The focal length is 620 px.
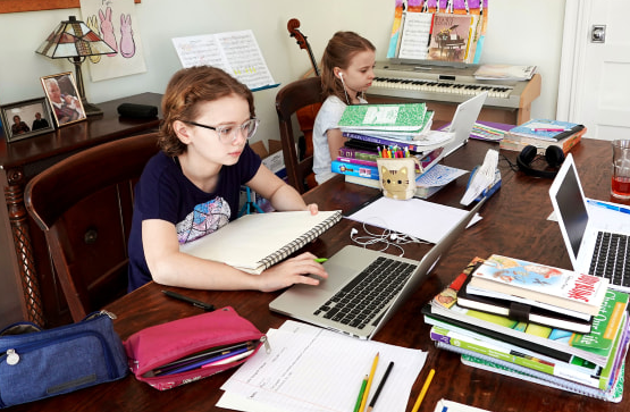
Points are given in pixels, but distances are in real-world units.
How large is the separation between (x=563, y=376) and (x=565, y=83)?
299 cm

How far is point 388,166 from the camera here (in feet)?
5.60

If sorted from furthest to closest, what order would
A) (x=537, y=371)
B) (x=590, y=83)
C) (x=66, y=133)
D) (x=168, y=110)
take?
(x=590, y=83) → (x=66, y=133) → (x=168, y=110) → (x=537, y=371)

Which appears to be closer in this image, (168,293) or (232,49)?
(168,293)

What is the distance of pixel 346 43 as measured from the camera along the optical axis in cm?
244

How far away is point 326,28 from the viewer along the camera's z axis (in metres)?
4.06

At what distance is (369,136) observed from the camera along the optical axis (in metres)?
1.84

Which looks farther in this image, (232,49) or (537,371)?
(232,49)

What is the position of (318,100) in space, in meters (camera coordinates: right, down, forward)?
(0.01, -0.42, 2.48)

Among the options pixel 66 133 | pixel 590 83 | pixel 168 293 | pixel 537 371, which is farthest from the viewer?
pixel 590 83

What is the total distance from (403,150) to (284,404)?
1017mm

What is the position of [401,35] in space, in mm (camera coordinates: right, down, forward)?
(534, -1053, 3820)

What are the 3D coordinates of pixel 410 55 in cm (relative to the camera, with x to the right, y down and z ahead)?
(58, -92, 377)

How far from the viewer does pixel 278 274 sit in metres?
1.26

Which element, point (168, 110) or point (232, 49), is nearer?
point (168, 110)

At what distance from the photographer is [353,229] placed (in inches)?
60.4

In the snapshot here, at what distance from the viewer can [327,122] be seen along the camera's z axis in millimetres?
2318

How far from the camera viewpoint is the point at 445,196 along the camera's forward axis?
175 centimetres

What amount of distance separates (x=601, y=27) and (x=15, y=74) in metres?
2.95

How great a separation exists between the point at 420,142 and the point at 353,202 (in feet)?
0.87

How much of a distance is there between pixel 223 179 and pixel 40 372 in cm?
80

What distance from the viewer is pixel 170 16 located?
9.61 feet

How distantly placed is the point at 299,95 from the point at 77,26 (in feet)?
2.82
